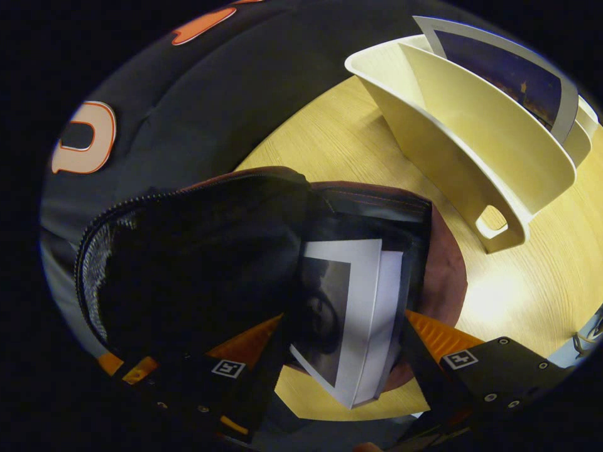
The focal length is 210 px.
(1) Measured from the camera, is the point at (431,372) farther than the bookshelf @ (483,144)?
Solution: No.
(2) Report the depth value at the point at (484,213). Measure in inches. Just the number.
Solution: 6.7
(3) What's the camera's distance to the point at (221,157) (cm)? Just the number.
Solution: 44.4
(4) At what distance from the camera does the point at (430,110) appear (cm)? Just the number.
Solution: 20.0
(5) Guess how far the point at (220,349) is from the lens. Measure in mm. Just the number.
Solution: 84
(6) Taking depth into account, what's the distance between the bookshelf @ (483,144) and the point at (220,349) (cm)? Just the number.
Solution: 36.5
